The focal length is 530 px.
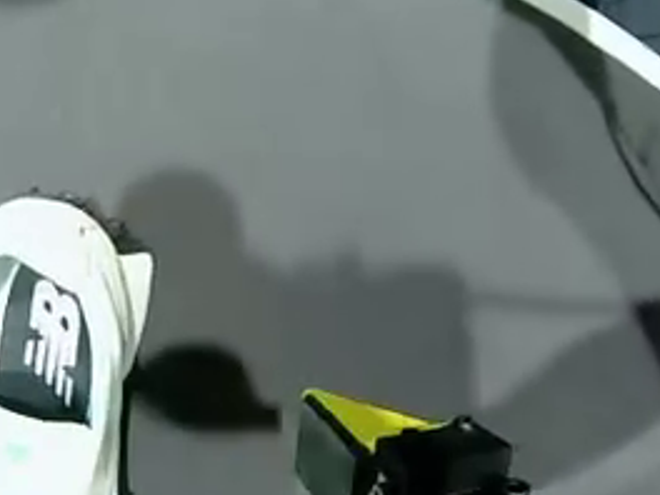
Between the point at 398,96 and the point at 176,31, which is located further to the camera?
the point at 398,96

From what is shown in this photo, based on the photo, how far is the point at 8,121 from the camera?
0.265 m

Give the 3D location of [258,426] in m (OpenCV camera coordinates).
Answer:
(-0.036, 0.103, 0.294)

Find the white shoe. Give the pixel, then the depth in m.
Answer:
(33,473), 0.174 m

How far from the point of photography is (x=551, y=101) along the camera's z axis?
1.253ft

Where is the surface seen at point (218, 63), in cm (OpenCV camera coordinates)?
(-6.4, -11.3, 30.6)

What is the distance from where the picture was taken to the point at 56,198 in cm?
27.0

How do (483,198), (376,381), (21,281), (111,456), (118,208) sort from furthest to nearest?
(483,198) > (376,381) > (118,208) > (21,281) > (111,456)

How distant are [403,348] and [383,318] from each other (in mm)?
24

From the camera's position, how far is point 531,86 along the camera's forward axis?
37.7 centimetres

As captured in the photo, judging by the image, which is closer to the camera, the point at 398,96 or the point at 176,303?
the point at 176,303

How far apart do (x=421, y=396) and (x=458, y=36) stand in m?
0.246

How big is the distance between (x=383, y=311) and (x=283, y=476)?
0.114m

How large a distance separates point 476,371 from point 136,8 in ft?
1.053

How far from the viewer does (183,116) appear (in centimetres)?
29.7

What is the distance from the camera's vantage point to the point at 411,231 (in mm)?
332

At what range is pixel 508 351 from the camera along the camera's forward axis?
0.348 m

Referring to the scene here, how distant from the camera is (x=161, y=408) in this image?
27.9 cm
